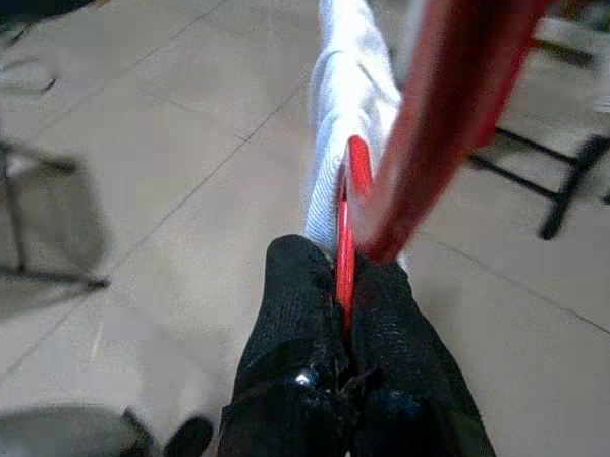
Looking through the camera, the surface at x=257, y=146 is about 115 cm away.
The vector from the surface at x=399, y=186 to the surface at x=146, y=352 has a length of 93 cm.
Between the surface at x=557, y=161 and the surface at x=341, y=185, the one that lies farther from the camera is the surface at x=557, y=161.
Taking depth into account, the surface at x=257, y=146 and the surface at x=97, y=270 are 52 cm apart.
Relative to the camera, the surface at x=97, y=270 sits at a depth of 100 cm.
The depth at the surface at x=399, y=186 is 6 cm.
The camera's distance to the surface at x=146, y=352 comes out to 88 cm.
